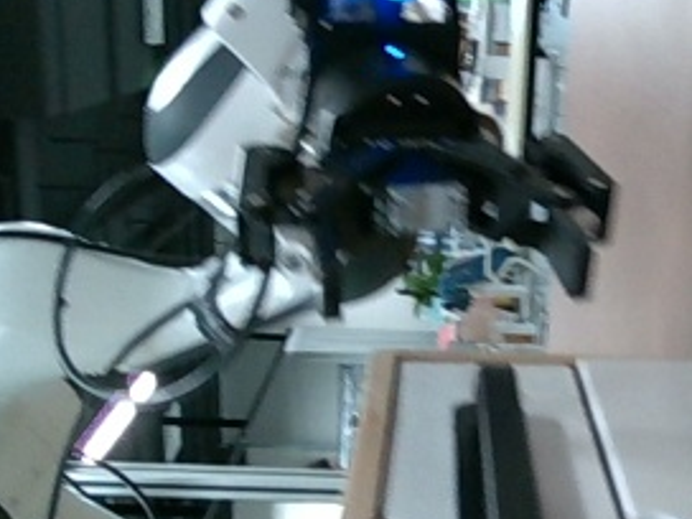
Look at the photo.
Question: Which one's further back, the spot at (555, 477) or the spot at (550, 390)? Return JSON.
Answer: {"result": "spot at (550, 390)"}

Question: What's the distance to the spot at (449, 393) from the camera position in cm? Return JSON.
Answer: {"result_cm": 39.6}

Question: the camera and the spot at (362, 433) more than 84 cm apart? Return JSON.
Answer: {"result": false}

Question: What depth does the camera see the spot at (311, 105) at in cm? Return JSON.
Answer: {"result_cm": 44.3}

Question: Distance of the spot at (451, 433) from the lens in cm? Return JSON.
Answer: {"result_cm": 36.0}

Question: What's the 3D distance the spot at (449, 393) to the spot at (217, 469) in cm? Return JSON.
Answer: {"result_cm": 127.8}

